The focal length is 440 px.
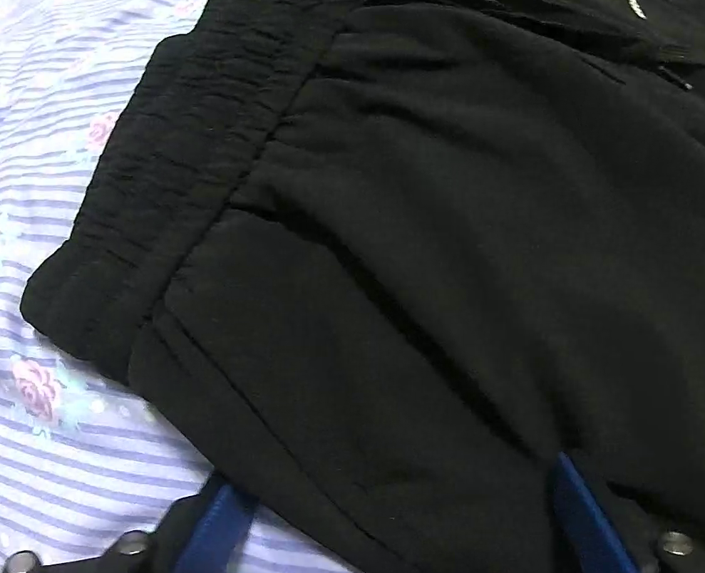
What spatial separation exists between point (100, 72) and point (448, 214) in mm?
167

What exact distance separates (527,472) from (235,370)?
0.241 ft

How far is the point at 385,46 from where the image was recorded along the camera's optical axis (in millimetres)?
139

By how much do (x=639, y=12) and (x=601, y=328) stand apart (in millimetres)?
258

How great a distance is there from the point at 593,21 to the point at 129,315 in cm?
22.9

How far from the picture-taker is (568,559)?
8.1 centimetres

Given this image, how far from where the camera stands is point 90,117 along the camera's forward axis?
0.14 meters

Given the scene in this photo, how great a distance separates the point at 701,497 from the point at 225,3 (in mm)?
247

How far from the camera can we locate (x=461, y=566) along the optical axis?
0.08 metres

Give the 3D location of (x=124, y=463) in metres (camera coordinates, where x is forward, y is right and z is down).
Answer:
(0.092, -0.058, 0.042)

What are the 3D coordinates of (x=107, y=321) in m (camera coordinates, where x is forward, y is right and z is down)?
(0.101, -0.064, 0.007)

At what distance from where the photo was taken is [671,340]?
0.313ft

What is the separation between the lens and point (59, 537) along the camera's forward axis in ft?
0.27

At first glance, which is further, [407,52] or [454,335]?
[407,52]

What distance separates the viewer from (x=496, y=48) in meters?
0.14

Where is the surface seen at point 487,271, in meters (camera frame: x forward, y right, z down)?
(0.106, 0.033, -0.004)

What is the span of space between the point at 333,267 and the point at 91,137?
0.362ft

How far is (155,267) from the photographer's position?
105mm

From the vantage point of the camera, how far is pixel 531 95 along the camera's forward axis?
5.12 inches

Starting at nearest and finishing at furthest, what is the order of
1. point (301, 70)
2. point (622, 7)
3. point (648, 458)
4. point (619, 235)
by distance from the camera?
point (648, 458), point (619, 235), point (301, 70), point (622, 7)

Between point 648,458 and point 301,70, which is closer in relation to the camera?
point 648,458

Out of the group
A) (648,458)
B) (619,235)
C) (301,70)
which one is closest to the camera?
(648,458)

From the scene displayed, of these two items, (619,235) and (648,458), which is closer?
(648,458)
